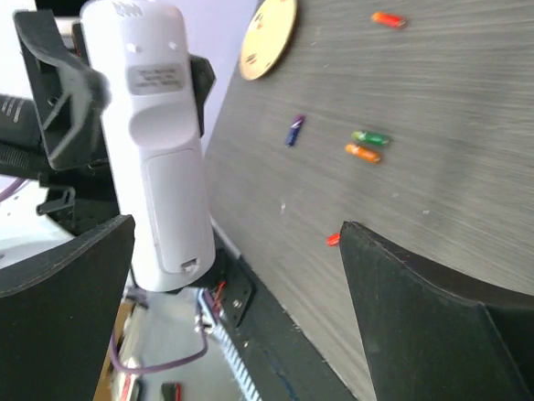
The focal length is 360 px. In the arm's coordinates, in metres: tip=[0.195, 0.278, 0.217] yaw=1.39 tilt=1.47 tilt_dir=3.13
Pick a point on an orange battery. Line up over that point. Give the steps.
Orange battery: at (352, 148)
Spot straight below the gripper: (492, 283)
Gap right in the picture ≈ -0.081 m
Gap up in the picture ≈ 0.150 m
Picture right, in the arm's axes = (cos(yaw), sin(yaw)) = (cos(1.39), sin(1.39)) = (0.180, 0.984)
Picture up, in the arm's axes = (-sin(yaw), cos(yaw)) = (-0.984, 0.180)
Move = gap right × picture right + gap up × picture up = -0.081 × (0.180, 0.984) + 0.150 × (-0.984, 0.180) = (-0.162, -0.053) m
New position = tip + move = (0.195, 0.278) + (-0.162, -0.053) = (0.033, 0.225) m
Distance to move = √((-0.162)² + (-0.053)²) = 0.170 m
Lined up to begin with (within 0.02 m)? 0.170 ≥ 0.02, so no
